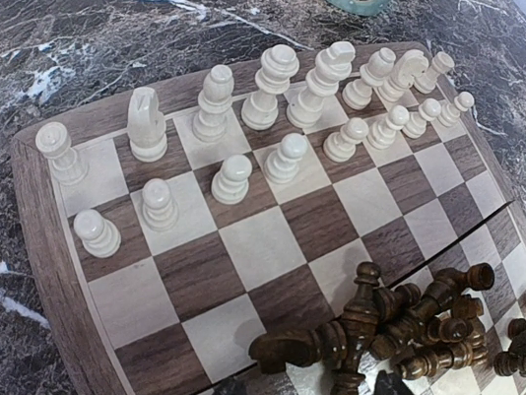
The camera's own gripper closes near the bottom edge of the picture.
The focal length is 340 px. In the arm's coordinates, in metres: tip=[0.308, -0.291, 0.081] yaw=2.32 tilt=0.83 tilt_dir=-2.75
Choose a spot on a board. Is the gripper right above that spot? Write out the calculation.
Board: at (156, 321)
Where the gripper would land: (274, 374)
Gap right in the picture ≈ -0.049 m
Gap up in the picture ≈ 0.021 m
Picture right, in the arm's axes = (cos(yaw), sin(yaw)) = (cos(2.32), sin(2.32)) = (-0.681, 0.732)
Picture up, in the arm's axes = (-sin(yaw), cos(yaw)) = (-0.732, -0.681)
Move = gap right * picture right + gap up * picture up = -0.049 * (-0.681, 0.732) + 0.021 * (-0.732, -0.681) = (0.018, -0.050) m
New position = tip + move = (0.308, -0.291) + (0.018, -0.050) = (0.326, -0.341) m
Distance to move = sqrt(0.018^2 + (-0.050)^2) = 0.053 m
Lined up (within 0.02 m)? 0.053 >= 0.02, so no
